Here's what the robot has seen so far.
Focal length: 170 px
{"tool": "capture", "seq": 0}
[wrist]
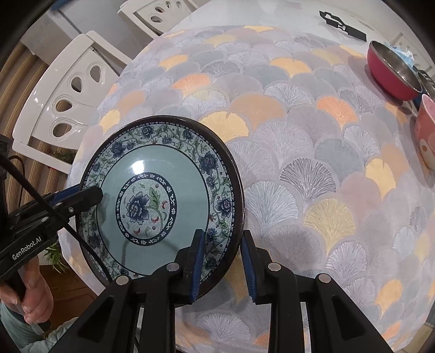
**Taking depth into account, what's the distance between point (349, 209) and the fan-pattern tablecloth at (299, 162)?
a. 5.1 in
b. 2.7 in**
b

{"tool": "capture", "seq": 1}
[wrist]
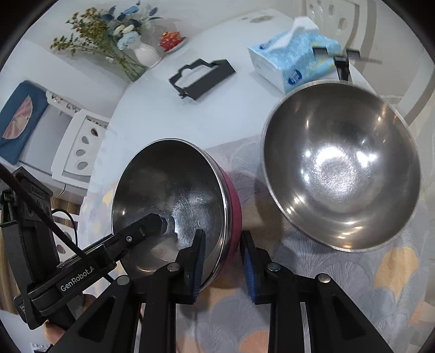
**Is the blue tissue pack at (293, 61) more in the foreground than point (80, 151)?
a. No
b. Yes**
b

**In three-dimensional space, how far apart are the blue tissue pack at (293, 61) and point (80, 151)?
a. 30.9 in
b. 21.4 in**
a

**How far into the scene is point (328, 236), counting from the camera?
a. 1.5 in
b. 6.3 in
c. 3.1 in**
c

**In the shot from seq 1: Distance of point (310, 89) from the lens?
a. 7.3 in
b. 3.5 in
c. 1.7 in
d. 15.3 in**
b

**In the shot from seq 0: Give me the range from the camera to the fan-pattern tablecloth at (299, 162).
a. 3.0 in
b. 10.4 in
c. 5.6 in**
c

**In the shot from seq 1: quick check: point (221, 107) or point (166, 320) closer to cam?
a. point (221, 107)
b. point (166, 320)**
b

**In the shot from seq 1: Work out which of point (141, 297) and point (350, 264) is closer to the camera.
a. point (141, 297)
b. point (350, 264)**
a

